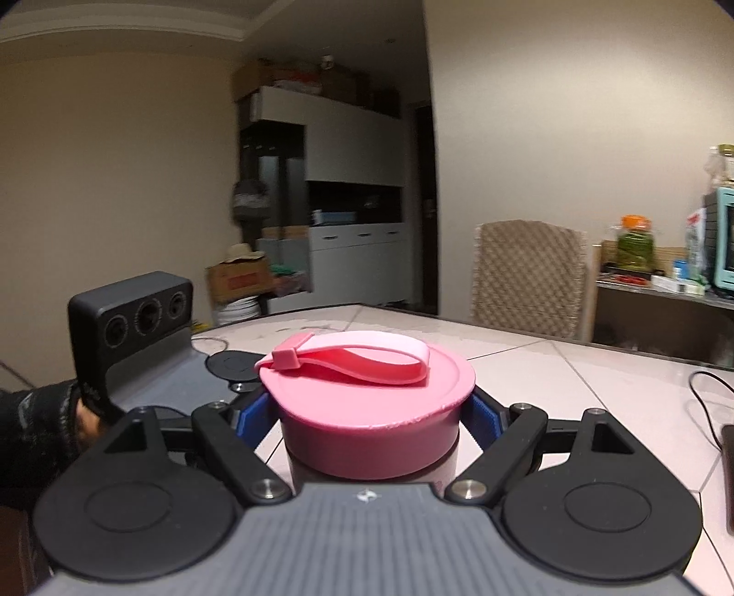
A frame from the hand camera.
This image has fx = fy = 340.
[request] Looking at this photo, what's the depth of the pink cap at pixel x=367, y=413?
Options: 6 inches | 4 inches
[reply] 4 inches
[request] I need to know which is nearer the camera, the surface at x=637, y=391 or the surface at x=277, y=116.
Options: the surface at x=277, y=116 | the surface at x=637, y=391
[reply] the surface at x=637, y=391
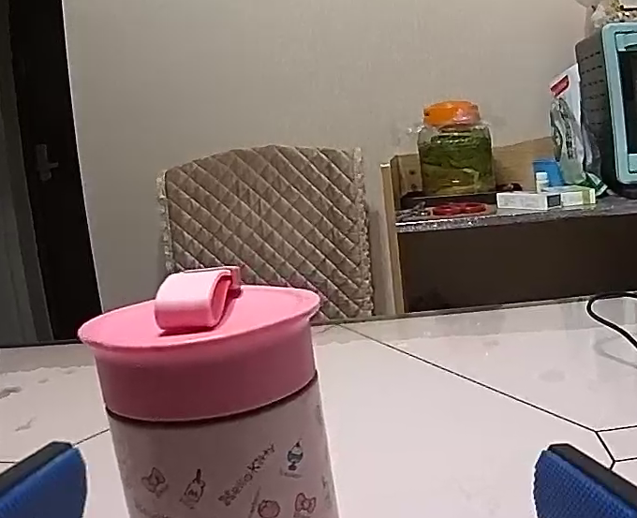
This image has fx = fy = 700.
[request] Looking at this photo, what's the depth of the surface at x=40, y=330?
Options: 127 inches | 196 inches
[reply] 127 inches
[request] I need to know which is nearer the camera, the surface at x=280, y=359 or the surface at x=427, y=118.
Options: the surface at x=427, y=118 | the surface at x=280, y=359
[reply] the surface at x=280, y=359
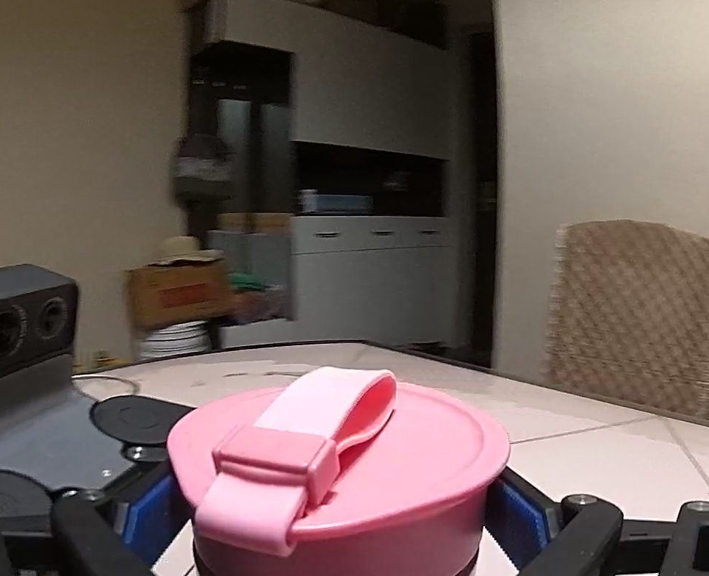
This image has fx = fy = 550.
[request] Looking at this photo, what's the depth of the surface at x=641, y=187?
Options: 72 inches | 20 inches | 31 inches | 47 inches
[reply] 47 inches
[request] I need to know which is nearer the camera, the surface at x=425, y=483 or the surface at x=508, y=89.
Options: the surface at x=425, y=483 | the surface at x=508, y=89
[reply] the surface at x=425, y=483
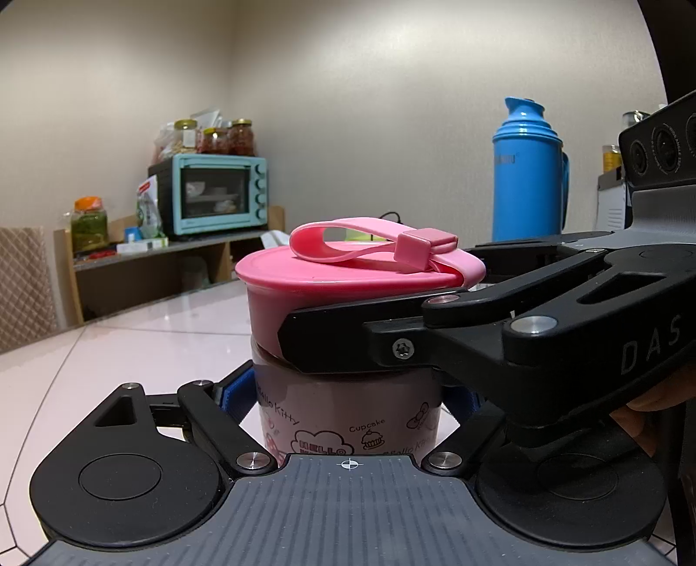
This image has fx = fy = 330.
[request] Looking at this photo, what's the depth of the bottle at pixel x=348, y=413?
Options: 4 inches | 2 inches
[reply] 4 inches
[request] I need to know which is nearer the camera, the surface at x=341, y=82 or the surface at x=224, y=318.
Options: the surface at x=224, y=318 | the surface at x=341, y=82
[reply] the surface at x=224, y=318
